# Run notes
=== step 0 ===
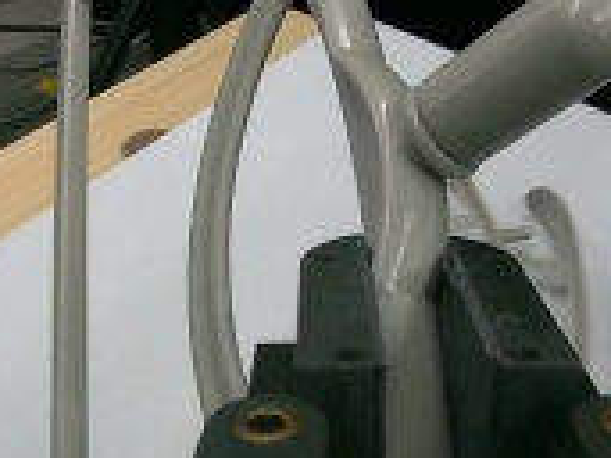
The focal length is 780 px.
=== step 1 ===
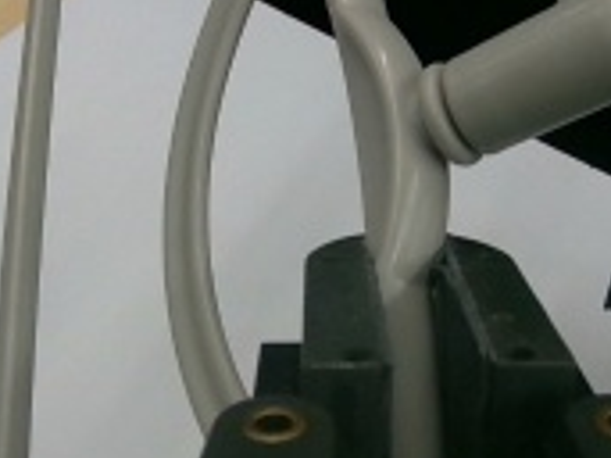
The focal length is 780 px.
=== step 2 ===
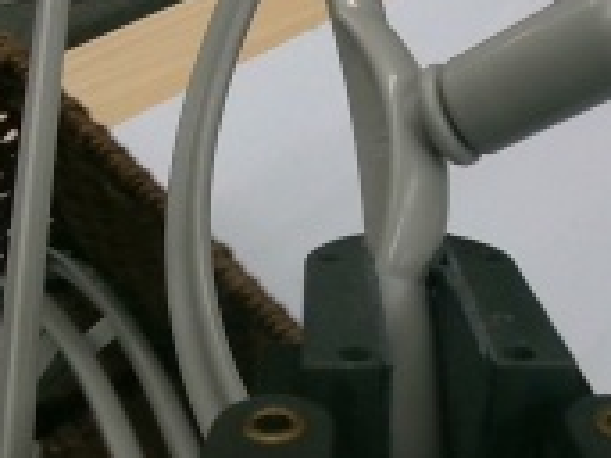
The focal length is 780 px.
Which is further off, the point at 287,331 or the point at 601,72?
The point at 287,331 sits farther back.

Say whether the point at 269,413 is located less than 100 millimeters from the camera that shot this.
Yes

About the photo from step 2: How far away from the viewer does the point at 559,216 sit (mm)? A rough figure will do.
The camera is 399 millimeters from the point at 559,216.

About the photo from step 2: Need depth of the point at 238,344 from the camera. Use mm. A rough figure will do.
It's 229 millimeters away.

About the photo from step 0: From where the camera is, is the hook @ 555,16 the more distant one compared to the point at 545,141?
No

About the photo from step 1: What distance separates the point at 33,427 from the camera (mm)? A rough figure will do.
That's 352 millimeters.

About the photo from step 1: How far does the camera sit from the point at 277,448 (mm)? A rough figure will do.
68 millimeters or so.

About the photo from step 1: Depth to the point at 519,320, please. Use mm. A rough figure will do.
It's about 85 millimeters away.

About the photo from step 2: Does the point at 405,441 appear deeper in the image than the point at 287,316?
No

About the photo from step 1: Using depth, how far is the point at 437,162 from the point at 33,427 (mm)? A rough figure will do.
It comes to 289 millimeters.

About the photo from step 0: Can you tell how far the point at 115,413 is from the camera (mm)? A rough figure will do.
399 millimeters or so.

